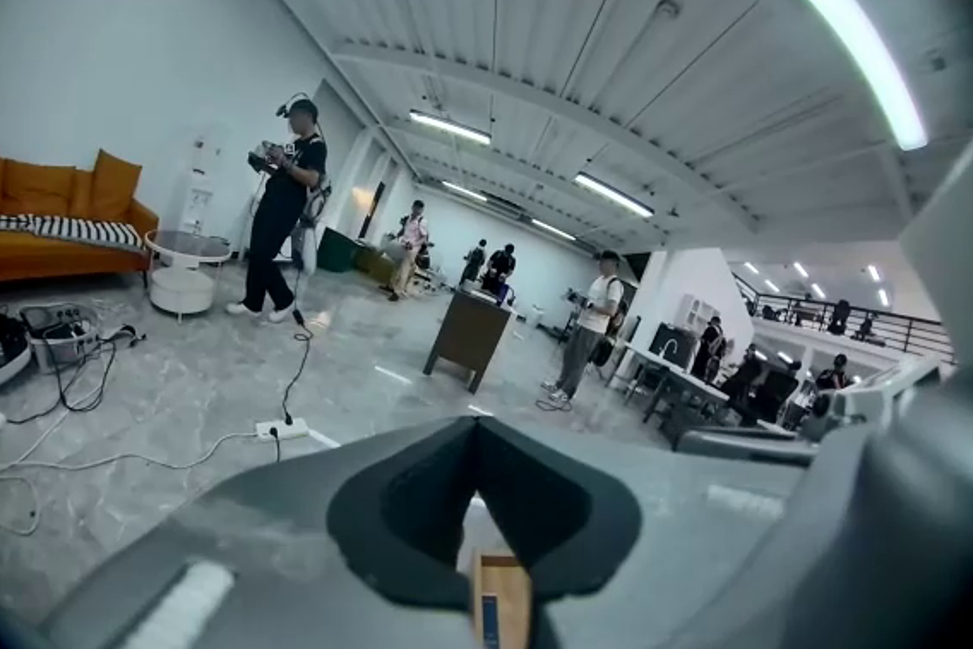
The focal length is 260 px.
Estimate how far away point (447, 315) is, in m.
1.964
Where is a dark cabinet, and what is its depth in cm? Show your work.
Pixel: (470, 336)
Edges: (441, 329), (493, 351)
Apparent size = √((493 - 441)² + (351 - 329)²) = 56 px
Actual size ≈ 43.6 cm
Depth = focal length · actual size / apparent size = 260 · 43.6 / 56 = 202.4 cm
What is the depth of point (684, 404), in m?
2.393
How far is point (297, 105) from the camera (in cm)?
134.7
